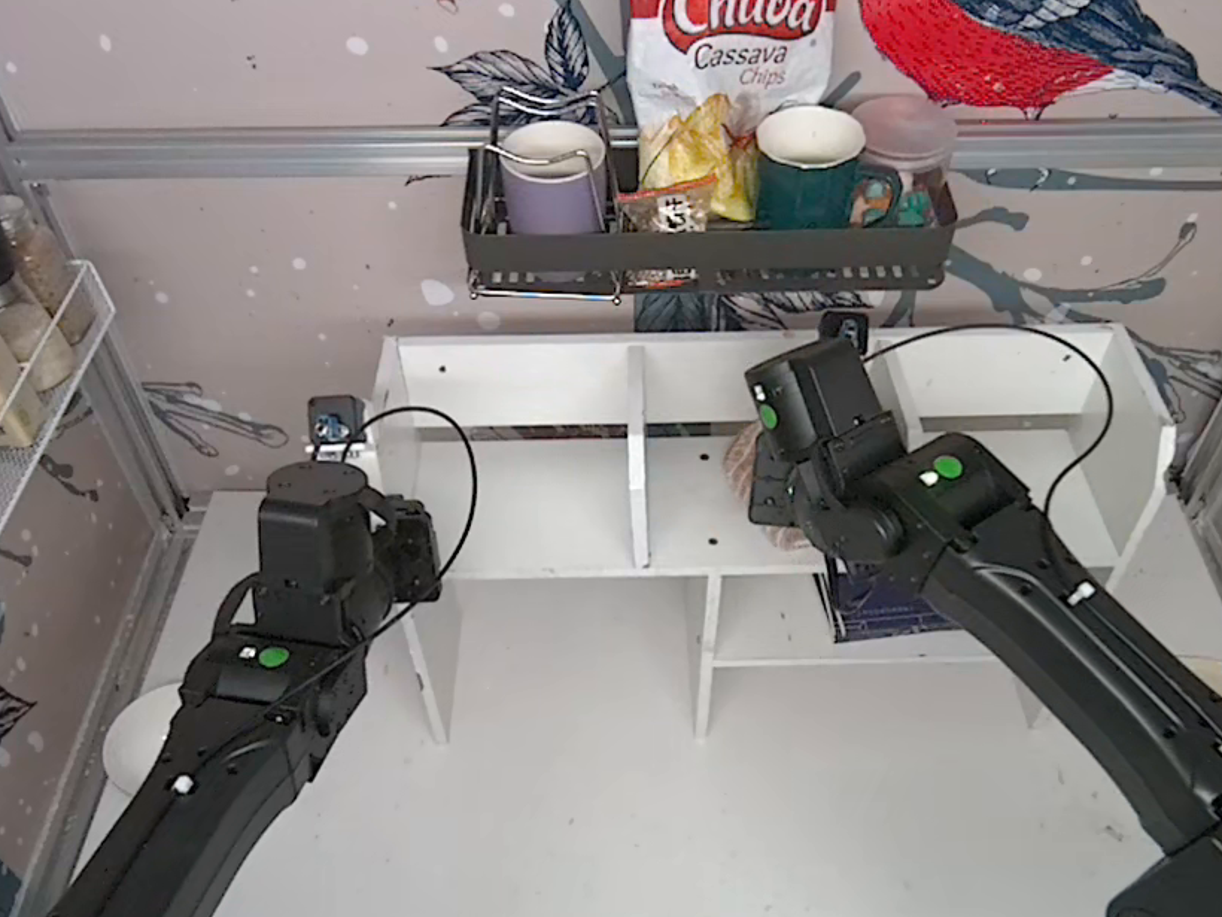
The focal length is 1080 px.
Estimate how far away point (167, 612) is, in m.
1.149
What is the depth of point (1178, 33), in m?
0.913
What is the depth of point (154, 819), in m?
0.500
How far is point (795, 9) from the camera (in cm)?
82.2
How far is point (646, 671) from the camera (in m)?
1.082
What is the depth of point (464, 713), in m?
1.038
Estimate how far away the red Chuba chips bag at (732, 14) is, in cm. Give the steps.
Physical span ≈ 16.8 cm
Edges: (626, 14), (838, 14)
Apparent span = 838 − 626 = 212 px
Depth = focal length × physical span / apparent span = 1080 × 16.8 / 212 = 85.6 cm
